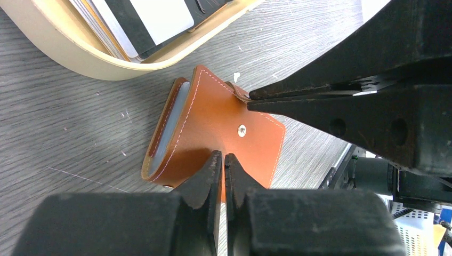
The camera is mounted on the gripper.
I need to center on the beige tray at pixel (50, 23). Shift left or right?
Left
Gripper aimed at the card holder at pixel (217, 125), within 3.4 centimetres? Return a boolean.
True
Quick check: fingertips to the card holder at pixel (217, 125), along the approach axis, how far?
About 0.015 metres
